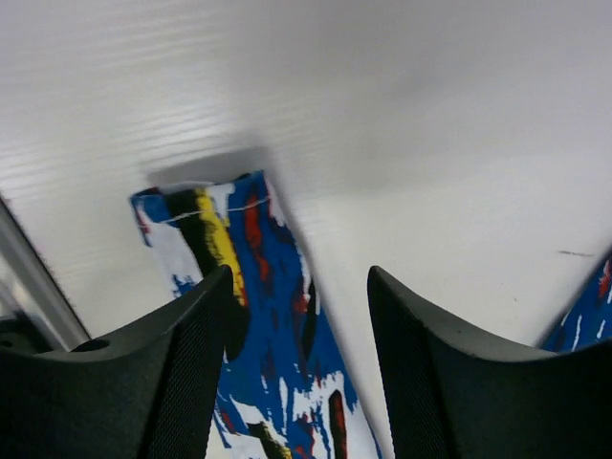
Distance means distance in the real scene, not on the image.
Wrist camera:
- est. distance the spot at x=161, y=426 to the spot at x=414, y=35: 17.6 centimetres
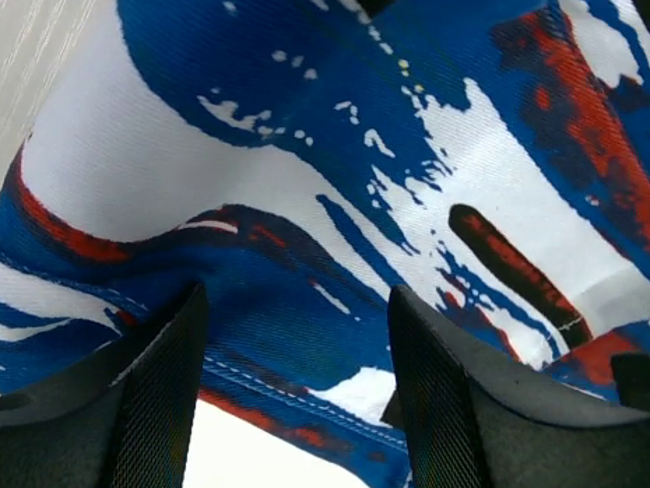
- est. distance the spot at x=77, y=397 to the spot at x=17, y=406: 0.8 centimetres
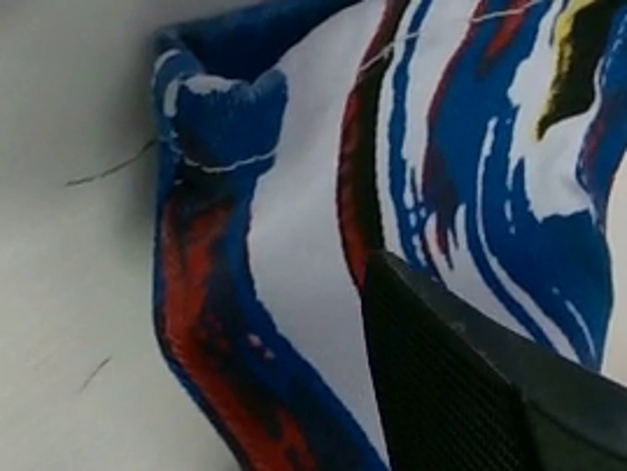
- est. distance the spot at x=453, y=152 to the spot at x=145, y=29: 8.2 centimetres
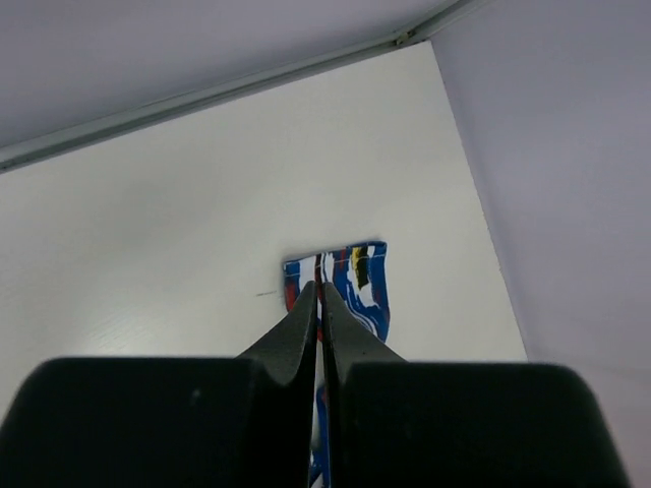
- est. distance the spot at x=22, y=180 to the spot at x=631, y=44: 59.1 centimetres
